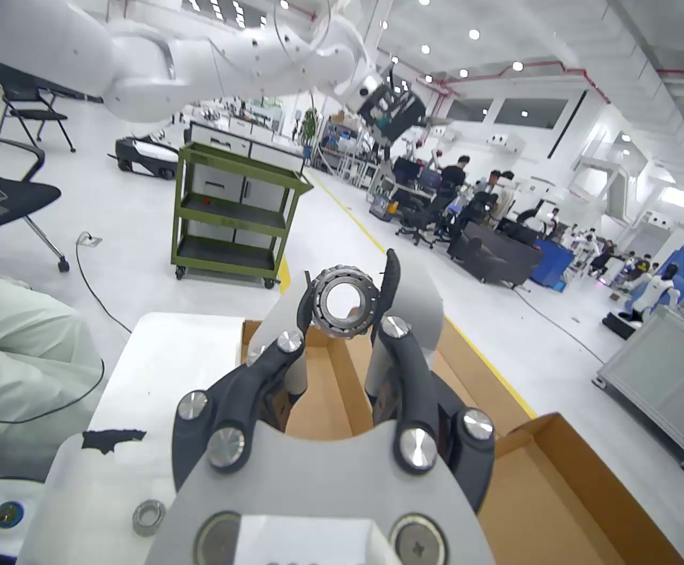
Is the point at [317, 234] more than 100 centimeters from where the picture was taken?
Yes
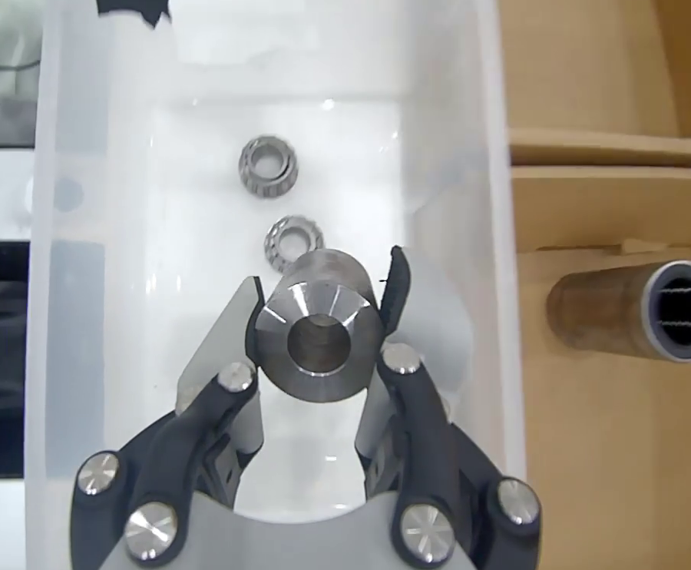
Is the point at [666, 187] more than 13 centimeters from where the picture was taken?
Yes
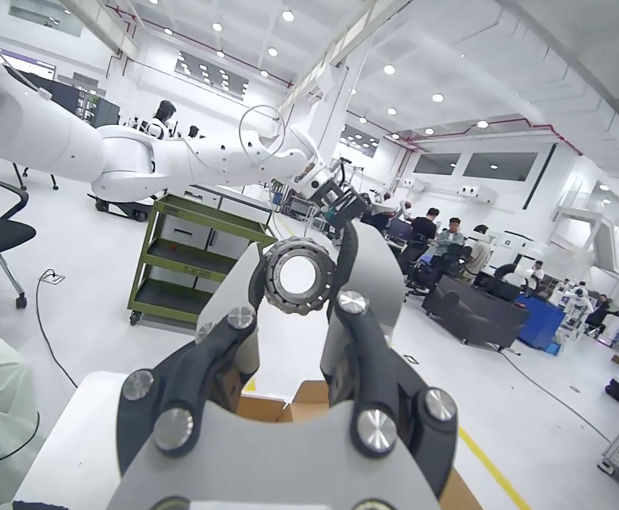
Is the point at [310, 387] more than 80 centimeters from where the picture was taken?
No
